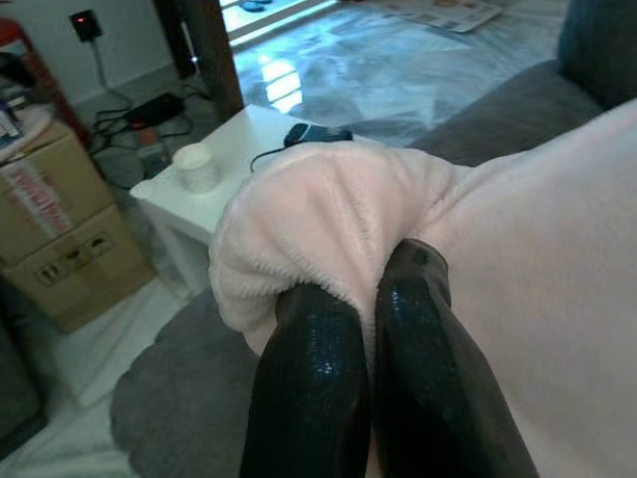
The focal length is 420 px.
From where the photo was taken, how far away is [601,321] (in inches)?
3.62

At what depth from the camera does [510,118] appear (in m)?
0.43

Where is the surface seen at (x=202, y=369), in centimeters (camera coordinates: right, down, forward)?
(-7.4, 8.3, 26.6)

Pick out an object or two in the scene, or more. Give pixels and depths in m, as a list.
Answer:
- small cup [199,167]: 0.704 m

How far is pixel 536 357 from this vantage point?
9.2 centimetres

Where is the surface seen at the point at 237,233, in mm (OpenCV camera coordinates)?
(-16, -1, 80)

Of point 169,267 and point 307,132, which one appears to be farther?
point 169,267

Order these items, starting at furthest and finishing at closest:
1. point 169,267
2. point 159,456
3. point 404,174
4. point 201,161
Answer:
point 169,267, point 201,161, point 159,456, point 404,174

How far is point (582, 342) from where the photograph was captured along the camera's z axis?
0.09 metres

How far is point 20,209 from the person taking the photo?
764 millimetres

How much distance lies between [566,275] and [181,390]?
9.26 inches

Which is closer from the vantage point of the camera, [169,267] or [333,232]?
[333,232]

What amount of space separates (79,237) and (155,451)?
0.73 m

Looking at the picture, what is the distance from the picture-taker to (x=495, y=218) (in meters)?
0.10

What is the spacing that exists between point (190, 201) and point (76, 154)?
0.853ft

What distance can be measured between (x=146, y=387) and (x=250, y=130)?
2.162 ft

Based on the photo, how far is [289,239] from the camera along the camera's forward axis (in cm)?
7.6

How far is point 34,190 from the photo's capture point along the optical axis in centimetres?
76.5
